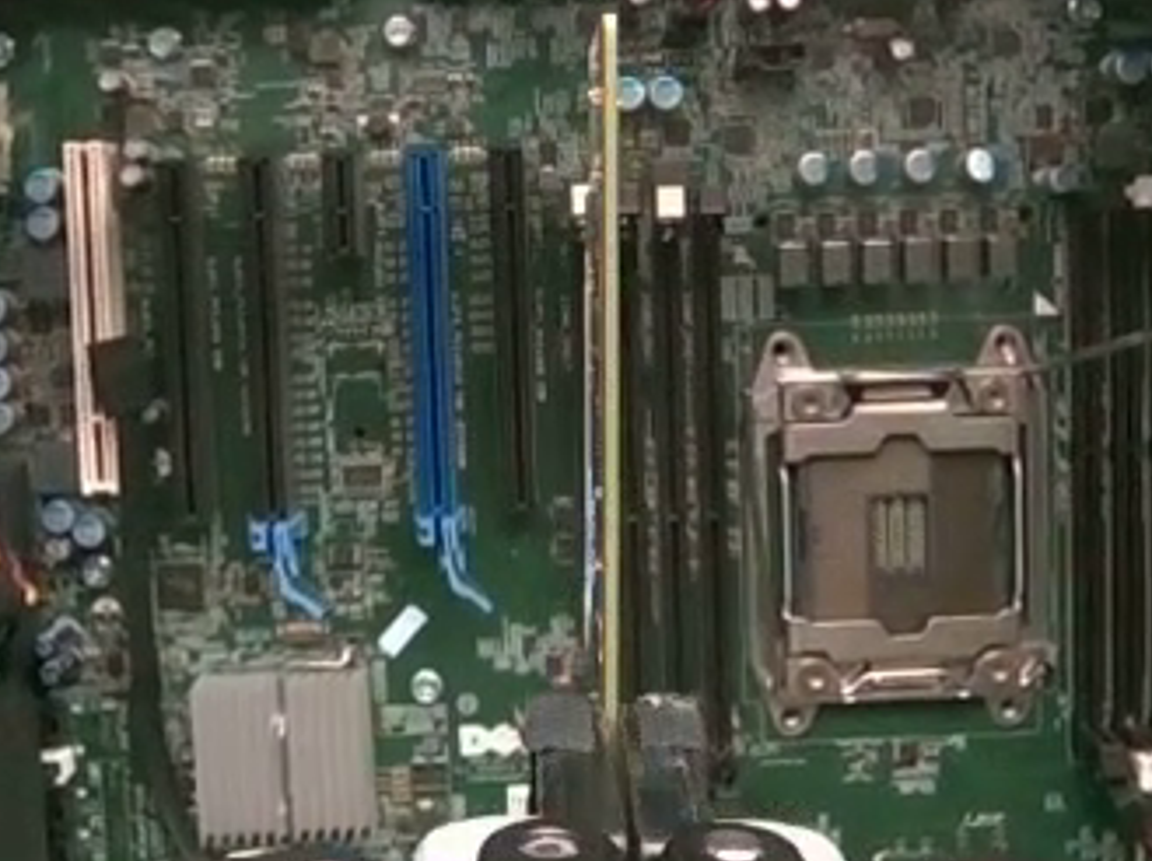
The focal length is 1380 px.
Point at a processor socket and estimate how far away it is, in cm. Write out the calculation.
Position in the image: (901, 575)
Edges: (893, 369), (902, 698)
Size in pixels = √((902 − 893)² + (698 − 369)²) = 329 px
Physical size ≈ 8.4 cm
Depth = focal length × physical size / size in pixels = 1380 × 8.4 / 329 = 35.2 cm
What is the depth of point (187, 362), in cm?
34.3
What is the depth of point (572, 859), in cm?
10.9
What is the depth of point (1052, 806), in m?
0.36
